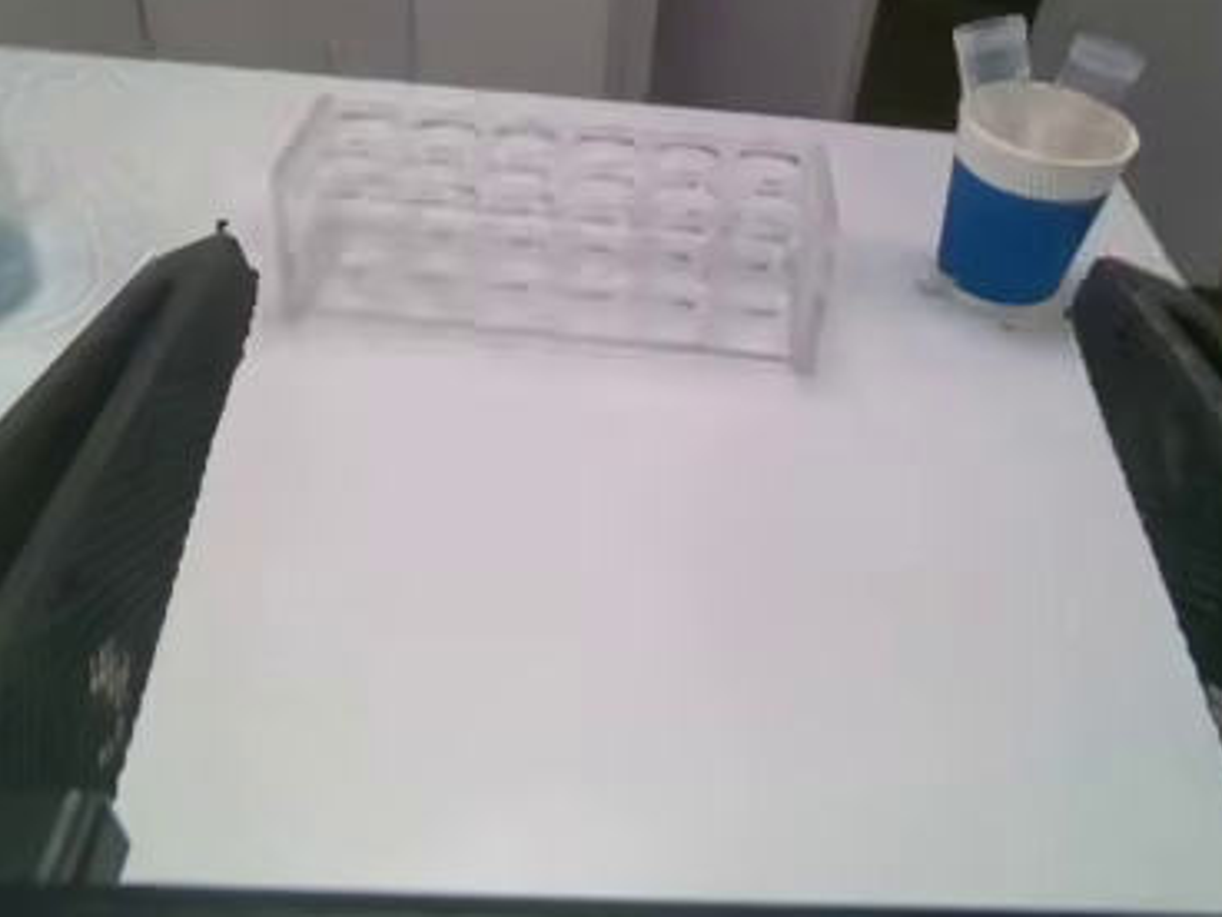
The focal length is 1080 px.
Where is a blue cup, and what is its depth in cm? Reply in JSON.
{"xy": [1050, 141], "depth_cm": 49.1}
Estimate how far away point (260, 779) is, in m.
0.320
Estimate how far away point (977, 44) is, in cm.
49.6
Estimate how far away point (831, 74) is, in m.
1.318
